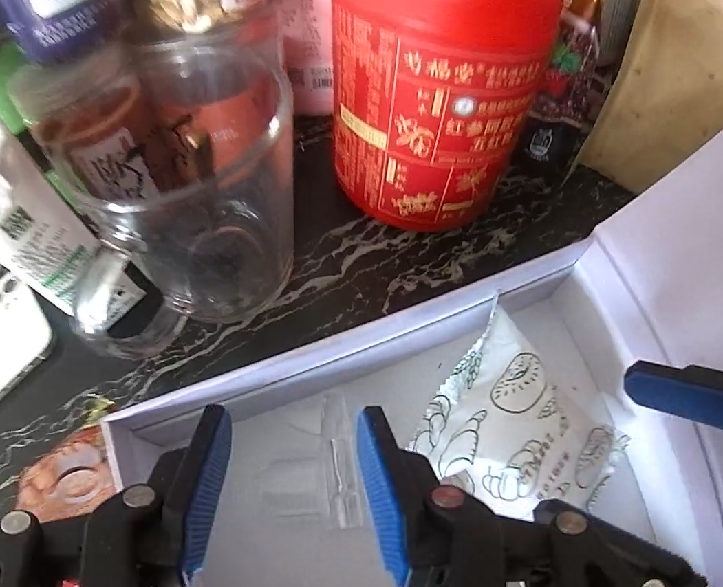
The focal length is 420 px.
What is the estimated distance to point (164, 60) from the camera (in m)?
0.152

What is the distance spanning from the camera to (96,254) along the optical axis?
0.119 m

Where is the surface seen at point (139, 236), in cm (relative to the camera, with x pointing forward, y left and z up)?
(12.2, 7.1, 1.9)

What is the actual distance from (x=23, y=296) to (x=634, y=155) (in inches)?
16.67

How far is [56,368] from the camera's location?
0.603 ft

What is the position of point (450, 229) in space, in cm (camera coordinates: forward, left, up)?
(23.5, -5.1, 3.6)

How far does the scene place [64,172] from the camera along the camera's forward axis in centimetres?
13.4

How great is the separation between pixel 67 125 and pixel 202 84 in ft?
0.208

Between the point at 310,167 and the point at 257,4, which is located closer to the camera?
the point at 257,4

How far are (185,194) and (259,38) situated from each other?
0.349 ft

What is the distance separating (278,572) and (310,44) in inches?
10.74

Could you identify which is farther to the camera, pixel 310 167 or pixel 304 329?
pixel 310 167

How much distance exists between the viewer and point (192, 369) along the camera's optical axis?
0.193 meters

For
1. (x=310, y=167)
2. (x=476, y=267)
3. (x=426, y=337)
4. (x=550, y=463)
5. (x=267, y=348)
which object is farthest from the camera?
(x=310, y=167)

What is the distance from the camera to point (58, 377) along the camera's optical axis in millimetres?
182

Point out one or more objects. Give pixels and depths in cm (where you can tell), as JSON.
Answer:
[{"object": "box wall", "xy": [378, 329], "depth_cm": 15.2}, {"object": "red canister", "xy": [439, 89], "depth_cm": 14.9}, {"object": "glass mug", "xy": [206, 205]}]

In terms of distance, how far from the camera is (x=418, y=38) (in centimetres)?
13.2

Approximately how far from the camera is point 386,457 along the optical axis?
94 mm
